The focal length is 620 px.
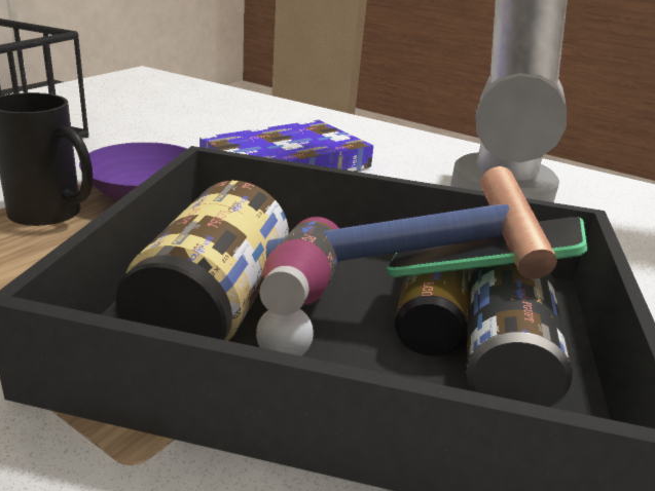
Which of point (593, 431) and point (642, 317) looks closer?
point (593, 431)

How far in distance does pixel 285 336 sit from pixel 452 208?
23.6cm

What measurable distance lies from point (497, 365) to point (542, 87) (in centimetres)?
38.1

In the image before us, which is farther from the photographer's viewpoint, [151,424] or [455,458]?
[151,424]

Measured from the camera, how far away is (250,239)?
45.4 cm

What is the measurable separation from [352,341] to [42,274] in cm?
22.4

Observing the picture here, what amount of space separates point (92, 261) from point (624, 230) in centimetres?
58.0

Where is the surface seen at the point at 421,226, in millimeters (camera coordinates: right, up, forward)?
(70, 14, 463)

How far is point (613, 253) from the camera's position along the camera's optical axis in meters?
0.485

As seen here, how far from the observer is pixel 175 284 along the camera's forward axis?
15.63 inches

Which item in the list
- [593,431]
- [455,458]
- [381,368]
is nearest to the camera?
[593,431]

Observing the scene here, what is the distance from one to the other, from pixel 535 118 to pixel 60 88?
77.4 cm

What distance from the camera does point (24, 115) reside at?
1.808 feet

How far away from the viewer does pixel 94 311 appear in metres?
0.467

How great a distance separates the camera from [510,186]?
481mm

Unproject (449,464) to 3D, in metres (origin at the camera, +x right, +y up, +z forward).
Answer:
(0.067, -0.121, 0.339)

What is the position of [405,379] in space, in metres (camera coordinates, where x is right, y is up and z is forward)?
(0.042, -0.072, 0.330)

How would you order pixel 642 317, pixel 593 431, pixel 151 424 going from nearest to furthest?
pixel 593 431
pixel 151 424
pixel 642 317

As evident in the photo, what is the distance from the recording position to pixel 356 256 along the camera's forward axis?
471mm

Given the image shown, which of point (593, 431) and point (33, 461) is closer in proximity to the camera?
point (593, 431)

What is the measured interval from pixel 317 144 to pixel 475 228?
37.0 cm

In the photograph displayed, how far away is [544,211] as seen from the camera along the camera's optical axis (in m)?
0.562

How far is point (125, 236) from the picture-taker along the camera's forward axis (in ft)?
1.627
